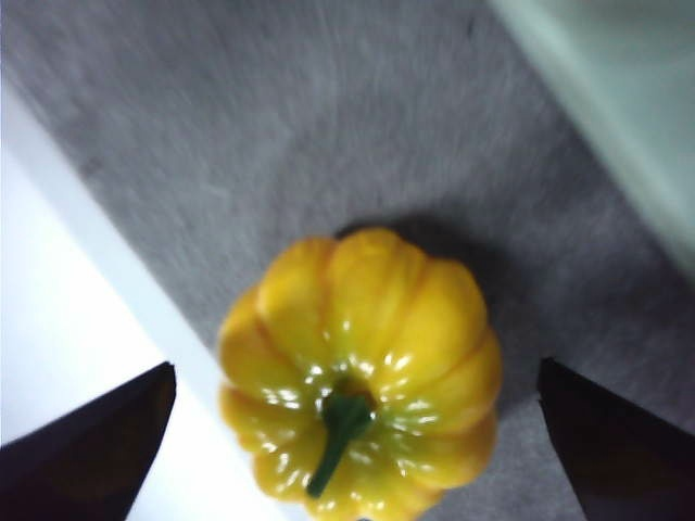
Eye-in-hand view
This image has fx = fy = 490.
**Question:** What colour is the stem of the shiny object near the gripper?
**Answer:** Dark green

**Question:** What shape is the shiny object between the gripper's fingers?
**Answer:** Round with ribbed segments

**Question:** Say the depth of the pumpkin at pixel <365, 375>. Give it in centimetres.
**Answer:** 11.7 cm

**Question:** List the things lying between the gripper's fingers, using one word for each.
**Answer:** Pumpkin

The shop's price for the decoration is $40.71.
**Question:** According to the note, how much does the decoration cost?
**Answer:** $40.71

